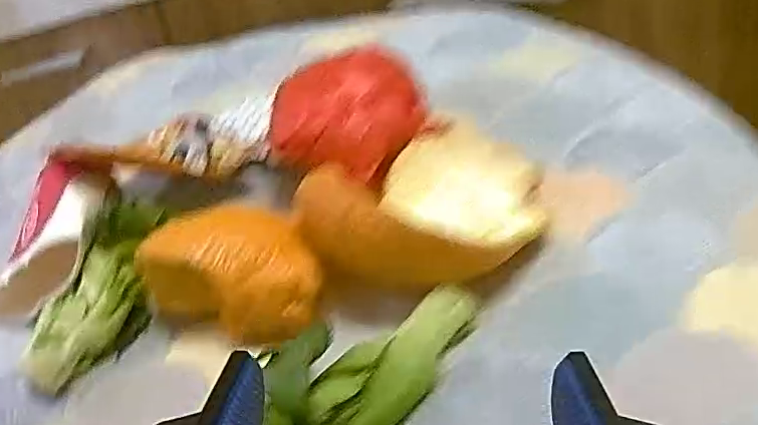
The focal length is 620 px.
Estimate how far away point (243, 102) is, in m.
0.359
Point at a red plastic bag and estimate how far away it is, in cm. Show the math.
Pixel: (354, 107)
Edge pixels: (276, 93), (422, 127)
Size in pixels = √((422 − 276)² + (127 − 93)²) = 150 px
True size ≈ 6.9 cm
Depth = focal length × true size / size in pixels = 620 × 6.9 / 150 = 28.5 cm
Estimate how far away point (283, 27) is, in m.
0.477
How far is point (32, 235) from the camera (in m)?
0.249
